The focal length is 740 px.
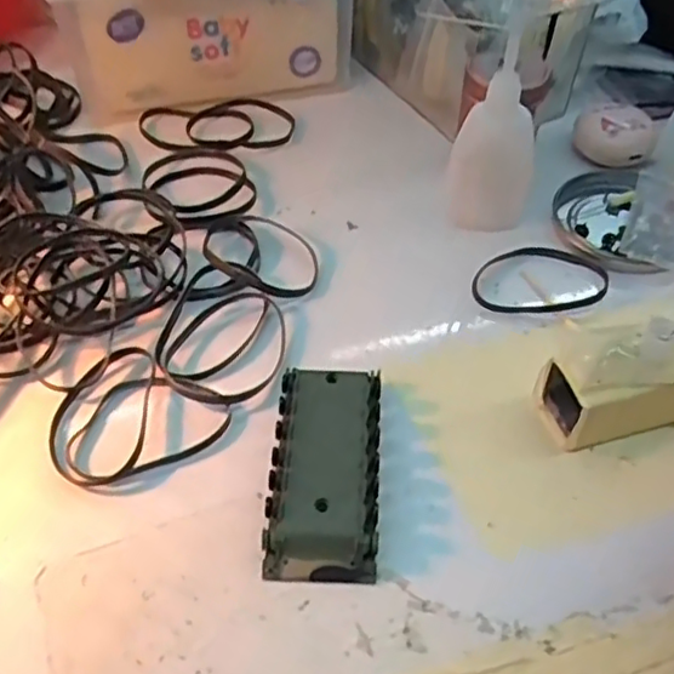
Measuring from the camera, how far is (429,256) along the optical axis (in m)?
0.398

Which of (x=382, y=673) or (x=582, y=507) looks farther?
(x=582, y=507)

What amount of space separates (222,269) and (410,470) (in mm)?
141

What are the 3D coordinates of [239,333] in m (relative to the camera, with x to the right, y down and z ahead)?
(-0.047, -0.001, 0.359)

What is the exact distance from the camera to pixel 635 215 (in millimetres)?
417

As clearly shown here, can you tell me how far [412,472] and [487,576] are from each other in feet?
0.175

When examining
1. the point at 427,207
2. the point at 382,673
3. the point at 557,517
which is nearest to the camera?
the point at 382,673

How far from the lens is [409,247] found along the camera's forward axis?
0.404 m

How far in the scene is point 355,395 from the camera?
0.319m

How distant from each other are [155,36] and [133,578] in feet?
1.064

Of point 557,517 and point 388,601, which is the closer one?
point 388,601

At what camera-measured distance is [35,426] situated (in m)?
0.323

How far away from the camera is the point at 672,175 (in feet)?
1.408

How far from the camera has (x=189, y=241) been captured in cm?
40.1

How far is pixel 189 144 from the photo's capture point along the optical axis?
0.467 m

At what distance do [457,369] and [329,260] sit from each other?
0.095 metres

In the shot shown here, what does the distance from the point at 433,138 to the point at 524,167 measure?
9.8 cm

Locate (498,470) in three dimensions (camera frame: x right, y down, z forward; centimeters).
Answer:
(6.8, 5.6, 30.5)

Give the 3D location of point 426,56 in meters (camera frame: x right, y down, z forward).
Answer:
(0.055, -0.171, 0.467)

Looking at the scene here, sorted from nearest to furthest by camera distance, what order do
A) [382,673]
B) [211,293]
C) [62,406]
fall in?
[382,673], [62,406], [211,293]

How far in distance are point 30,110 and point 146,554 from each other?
0.306 m

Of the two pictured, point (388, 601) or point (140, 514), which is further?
point (140, 514)

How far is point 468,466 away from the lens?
306 millimetres
